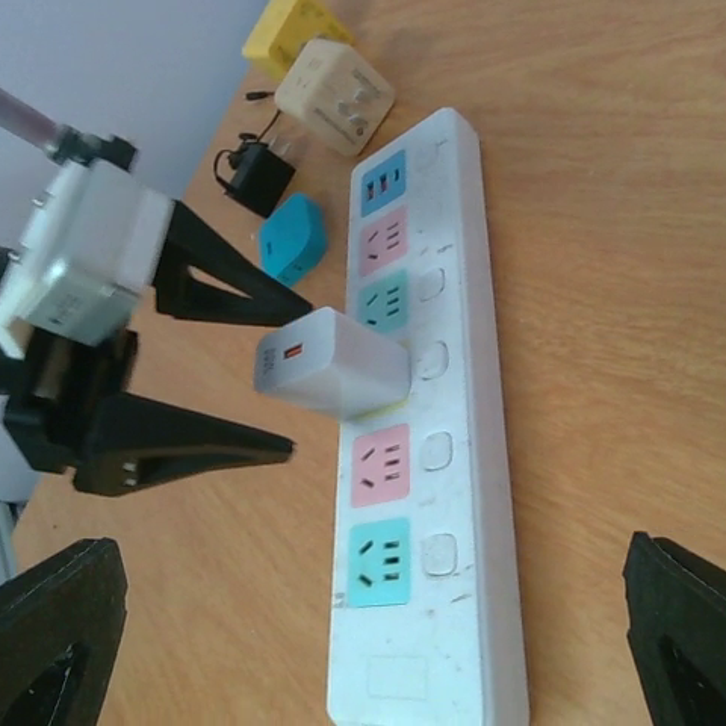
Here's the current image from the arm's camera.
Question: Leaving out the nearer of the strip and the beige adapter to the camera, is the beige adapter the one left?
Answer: yes

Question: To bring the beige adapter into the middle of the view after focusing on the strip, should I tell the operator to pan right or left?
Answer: left

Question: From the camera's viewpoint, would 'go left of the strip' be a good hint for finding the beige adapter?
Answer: yes

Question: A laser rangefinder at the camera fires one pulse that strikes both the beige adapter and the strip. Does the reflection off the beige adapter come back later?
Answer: yes

